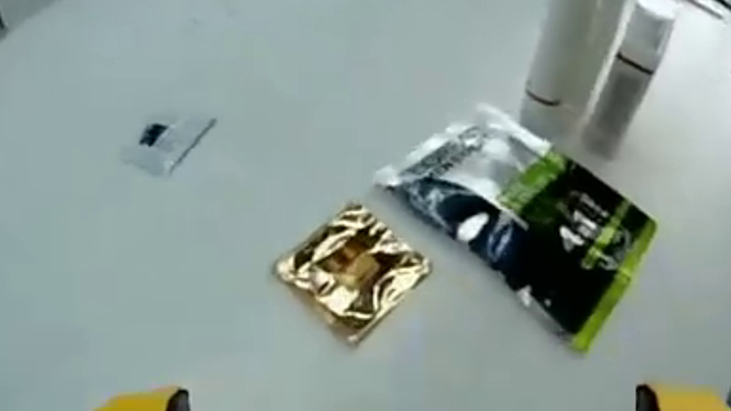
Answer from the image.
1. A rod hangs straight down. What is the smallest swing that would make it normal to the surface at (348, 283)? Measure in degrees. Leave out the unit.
0
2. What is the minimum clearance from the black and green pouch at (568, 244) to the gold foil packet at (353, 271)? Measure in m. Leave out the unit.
0.02
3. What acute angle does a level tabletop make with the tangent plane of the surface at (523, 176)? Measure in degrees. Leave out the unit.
1
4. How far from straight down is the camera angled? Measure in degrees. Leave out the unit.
39
